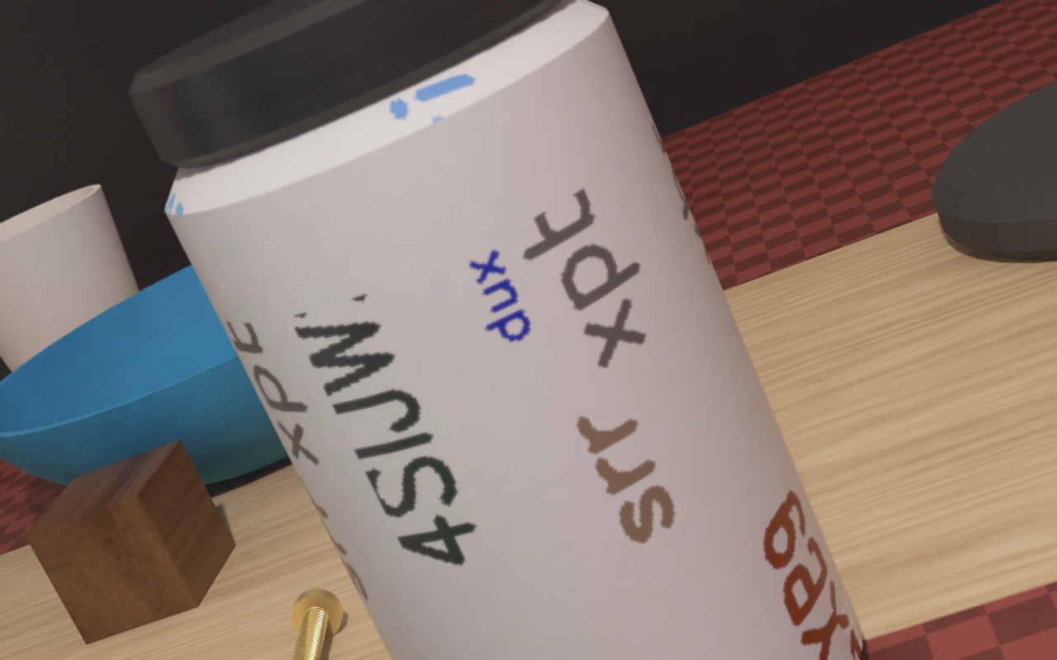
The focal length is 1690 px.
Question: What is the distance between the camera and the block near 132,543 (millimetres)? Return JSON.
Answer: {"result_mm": 435}

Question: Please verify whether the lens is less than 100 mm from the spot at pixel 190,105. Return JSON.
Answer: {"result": false}

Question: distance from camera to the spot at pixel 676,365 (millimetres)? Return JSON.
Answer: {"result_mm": 246}

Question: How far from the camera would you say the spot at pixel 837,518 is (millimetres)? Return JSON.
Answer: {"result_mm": 337}

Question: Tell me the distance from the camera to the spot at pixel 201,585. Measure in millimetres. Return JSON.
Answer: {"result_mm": 445}

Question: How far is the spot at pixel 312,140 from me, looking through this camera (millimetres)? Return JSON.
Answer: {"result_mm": 229}

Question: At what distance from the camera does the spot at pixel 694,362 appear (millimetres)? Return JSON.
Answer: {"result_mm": 249}

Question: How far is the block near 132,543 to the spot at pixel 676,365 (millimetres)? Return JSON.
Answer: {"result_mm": 231}

